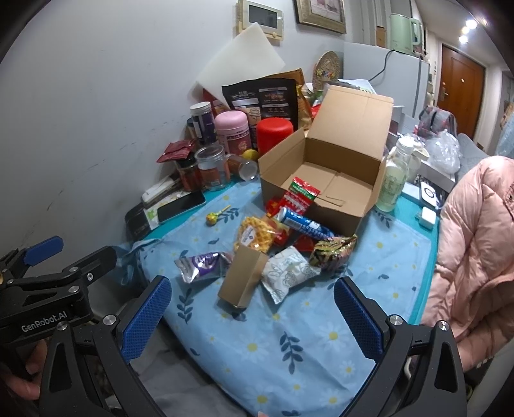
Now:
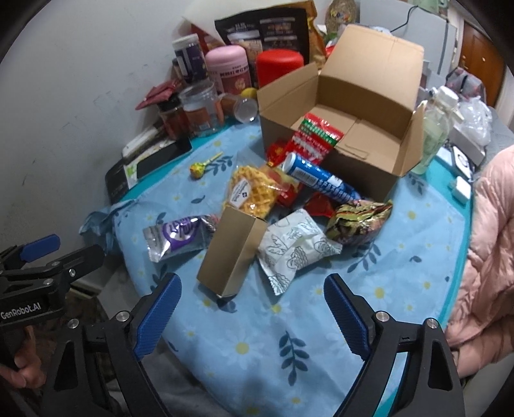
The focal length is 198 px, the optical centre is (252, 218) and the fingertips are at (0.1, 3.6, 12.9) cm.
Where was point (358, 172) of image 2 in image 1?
[332, 218]
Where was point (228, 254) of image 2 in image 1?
[242, 277]
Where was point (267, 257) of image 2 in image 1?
[269, 279]
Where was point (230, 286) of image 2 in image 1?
[242, 301]
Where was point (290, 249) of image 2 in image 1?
[284, 272]
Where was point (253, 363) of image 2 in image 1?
[261, 358]
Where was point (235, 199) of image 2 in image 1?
[244, 240]
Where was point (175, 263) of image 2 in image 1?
[198, 287]
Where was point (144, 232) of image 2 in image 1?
[175, 262]
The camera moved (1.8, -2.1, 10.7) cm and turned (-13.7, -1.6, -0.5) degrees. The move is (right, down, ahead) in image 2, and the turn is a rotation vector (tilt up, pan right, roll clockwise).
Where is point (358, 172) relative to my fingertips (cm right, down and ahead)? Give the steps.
Same point in image 1: (332, 218)
Lens distortion: too large to triangulate
Depth ≈ 23.4 cm
Right of the camera ≈ 14.3 cm
Down from the camera ≈ -6.2 cm
From the fingertips = (right, down, depth) − fingertips = (14.3, -6.2, 23.4) − (0.1, 3.6, 12.9) = (14.2, -9.8, 10.5) cm
Between the fingers? no
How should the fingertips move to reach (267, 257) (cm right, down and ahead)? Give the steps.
Same point in image 1: (269, 279)
Lens distortion: too large to triangulate
Depth ≈ 22.7 cm
Right of the camera ≈ 1.8 cm
Down from the camera ≈ 4.6 cm
From the fingertips = (right, down, depth) − fingertips = (1.8, 4.6, 22.7) − (0.1, 3.6, 12.9) = (1.7, 1.0, 9.8) cm
Between the fingers? no
